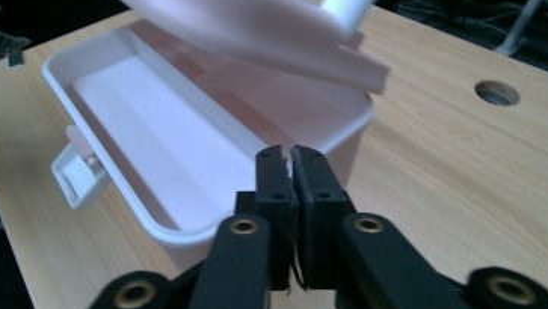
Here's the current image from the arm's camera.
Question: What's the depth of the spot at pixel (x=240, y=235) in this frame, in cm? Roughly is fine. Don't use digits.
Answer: seven centimetres

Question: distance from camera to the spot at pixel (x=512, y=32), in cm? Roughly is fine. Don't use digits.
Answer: one hundred fifty centimetres

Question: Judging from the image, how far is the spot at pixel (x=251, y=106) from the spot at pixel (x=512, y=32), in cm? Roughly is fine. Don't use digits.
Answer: one hundred seventy-three centimetres

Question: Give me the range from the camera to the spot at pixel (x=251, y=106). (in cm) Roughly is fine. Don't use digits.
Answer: twenty-five centimetres

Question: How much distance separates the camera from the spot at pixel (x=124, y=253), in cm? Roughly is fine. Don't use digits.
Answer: twenty-eight centimetres

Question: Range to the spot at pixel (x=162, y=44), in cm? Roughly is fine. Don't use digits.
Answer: thirty centimetres

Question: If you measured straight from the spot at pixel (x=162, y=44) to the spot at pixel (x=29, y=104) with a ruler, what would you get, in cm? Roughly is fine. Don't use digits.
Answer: twenty-five centimetres

